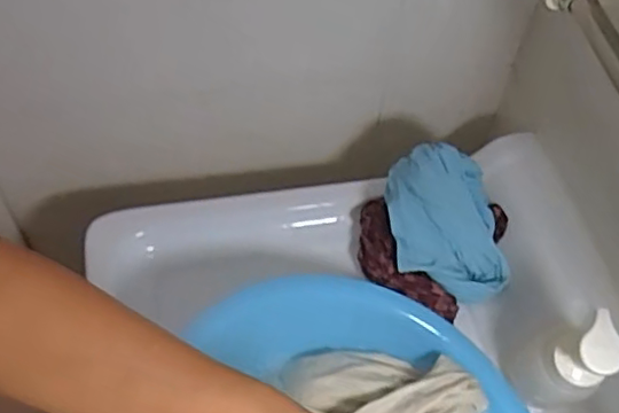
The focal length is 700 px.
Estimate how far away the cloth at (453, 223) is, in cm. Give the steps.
Edge pixels: (424, 143), (468, 304)
Real size ≈ 16.4 cm
Size in pixels = √((468 − 424)² + (304 − 143)²) = 167 px
Distance = focal length × real size ÷ size in pixels = 700 × 16.4 ÷ 167 = 68.7 cm
